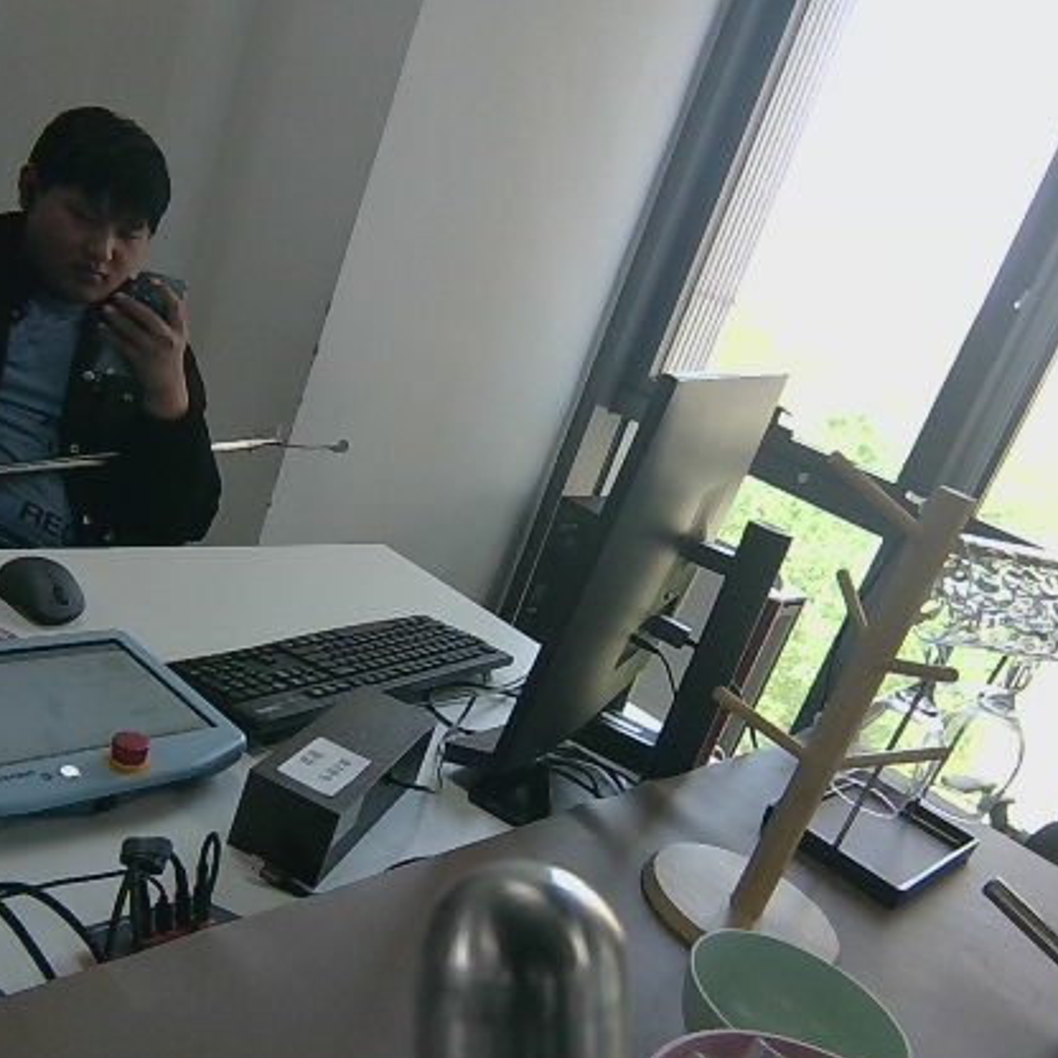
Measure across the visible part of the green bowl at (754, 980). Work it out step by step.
Real size ~ 13.0 cm
Edges: (687, 973), (899, 1026)
Size in pixels = sqrt((899 - 687)**2 + (1026 - 973)**2) = 219 px
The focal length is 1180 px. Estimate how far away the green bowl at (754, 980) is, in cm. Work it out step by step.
Distance from the camera = focal length * real size / size in pixels = 1180 * 13.0 / 219 = 70.0 cm
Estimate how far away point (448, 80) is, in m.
2.195
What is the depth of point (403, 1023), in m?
0.639
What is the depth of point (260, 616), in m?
1.343
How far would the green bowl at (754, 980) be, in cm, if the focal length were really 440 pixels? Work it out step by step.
Distance from the camera = focal length * real size / size in pixels = 440 * 13.0 / 219 = 26.1 cm
